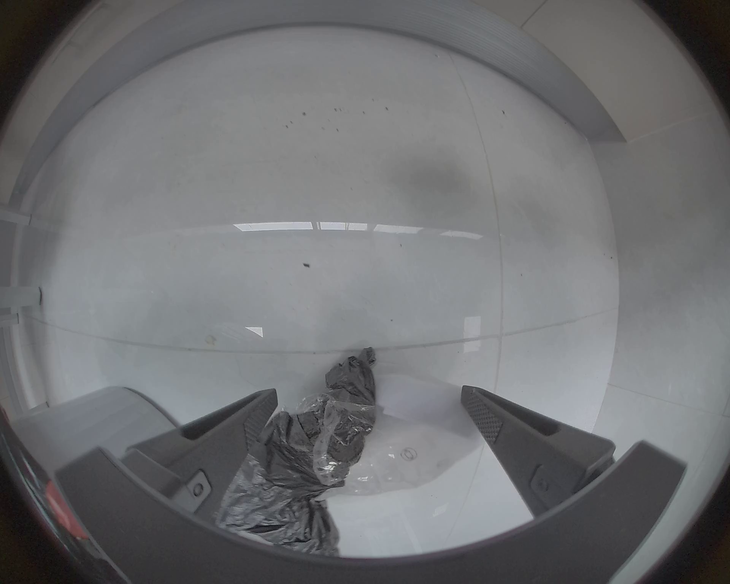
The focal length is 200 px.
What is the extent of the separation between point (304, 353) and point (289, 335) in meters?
0.018

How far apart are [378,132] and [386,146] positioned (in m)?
0.018

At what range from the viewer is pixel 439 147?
170 millimetres

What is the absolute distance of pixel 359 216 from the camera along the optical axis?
15.6cm

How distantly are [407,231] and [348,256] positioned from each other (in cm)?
5.5

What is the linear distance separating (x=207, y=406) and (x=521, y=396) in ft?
1.123

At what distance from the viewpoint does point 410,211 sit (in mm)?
163

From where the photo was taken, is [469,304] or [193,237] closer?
[193,237]

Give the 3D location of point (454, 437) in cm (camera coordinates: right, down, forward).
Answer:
(9.2, 15.1, 16.5)

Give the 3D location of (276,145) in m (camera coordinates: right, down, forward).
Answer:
(-0.080, -0.131, 0.142)

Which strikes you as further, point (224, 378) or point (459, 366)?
point (459, 366)

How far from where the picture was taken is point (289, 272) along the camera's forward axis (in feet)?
0.478

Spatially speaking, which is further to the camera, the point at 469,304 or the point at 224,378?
the point at 469,304

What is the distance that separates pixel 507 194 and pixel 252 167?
269 millimetres

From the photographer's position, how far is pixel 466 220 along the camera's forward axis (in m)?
0.174

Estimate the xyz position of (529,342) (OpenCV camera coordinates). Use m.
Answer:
(0.197, 0.061, 0.191)

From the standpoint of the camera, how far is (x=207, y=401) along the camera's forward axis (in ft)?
0.427

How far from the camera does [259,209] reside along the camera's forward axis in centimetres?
14.1

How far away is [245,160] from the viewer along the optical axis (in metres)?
0.137

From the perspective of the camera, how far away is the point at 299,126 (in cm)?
14.5

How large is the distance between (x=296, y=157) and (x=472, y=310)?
0.696 ft
